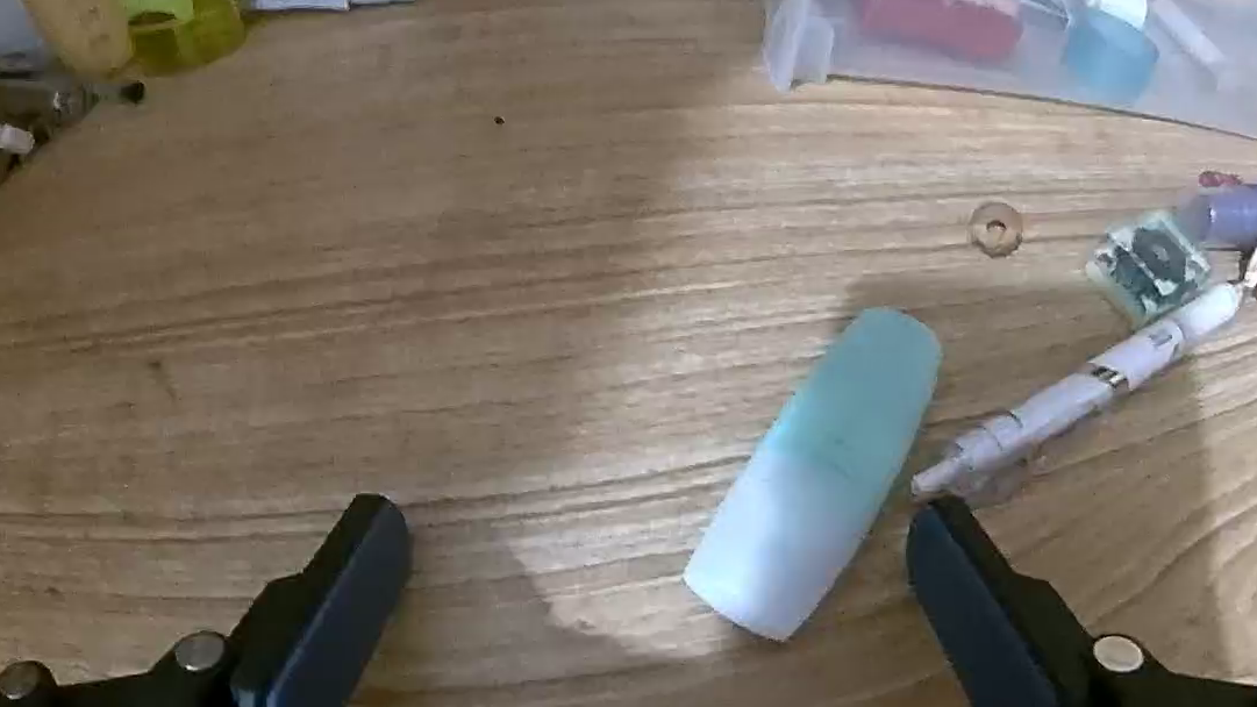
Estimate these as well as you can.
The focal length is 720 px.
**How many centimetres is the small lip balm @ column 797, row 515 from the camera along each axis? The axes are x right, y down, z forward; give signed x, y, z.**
(2.3, 3.3, 11.2)

